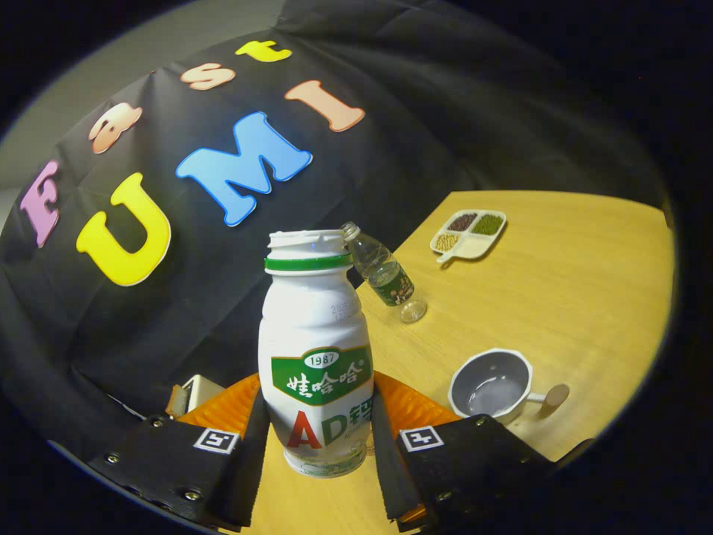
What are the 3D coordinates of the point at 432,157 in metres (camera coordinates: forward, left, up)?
(0.808, -0.313, 0.489)

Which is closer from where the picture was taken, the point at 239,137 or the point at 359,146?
the point at 239,137

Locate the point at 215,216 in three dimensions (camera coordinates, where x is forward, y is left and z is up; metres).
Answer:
(0.535, 0.365, 0.157)

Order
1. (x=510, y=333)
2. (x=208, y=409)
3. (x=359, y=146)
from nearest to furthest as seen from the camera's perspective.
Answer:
(x=208, y=409), (x=510, y=333), (x=359, y=146)

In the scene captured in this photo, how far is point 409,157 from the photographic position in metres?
0.782

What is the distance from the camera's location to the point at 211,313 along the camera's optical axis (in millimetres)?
561

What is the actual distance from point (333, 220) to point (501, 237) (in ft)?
1.516

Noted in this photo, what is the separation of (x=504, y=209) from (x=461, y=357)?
0.450m

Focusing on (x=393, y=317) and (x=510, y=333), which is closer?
(x=510, y=333)

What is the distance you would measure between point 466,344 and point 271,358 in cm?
32.1

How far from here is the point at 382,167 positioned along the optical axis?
2.422 ft

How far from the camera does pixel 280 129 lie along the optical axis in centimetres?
56.7

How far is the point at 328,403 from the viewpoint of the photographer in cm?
8.7

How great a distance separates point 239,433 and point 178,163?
70.7 centimetres

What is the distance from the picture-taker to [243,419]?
73 mm

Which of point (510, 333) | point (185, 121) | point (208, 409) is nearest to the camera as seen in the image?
point (208, 409)

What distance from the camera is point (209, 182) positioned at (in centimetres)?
50.9

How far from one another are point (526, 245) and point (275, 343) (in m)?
0.484

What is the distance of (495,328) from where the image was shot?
30.3 cm

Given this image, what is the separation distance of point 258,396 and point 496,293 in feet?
1.267

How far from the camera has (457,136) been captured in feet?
2.266

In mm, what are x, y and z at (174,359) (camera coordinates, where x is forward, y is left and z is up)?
(512, 534, -322)

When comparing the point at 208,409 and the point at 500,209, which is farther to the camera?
the point at 500,209
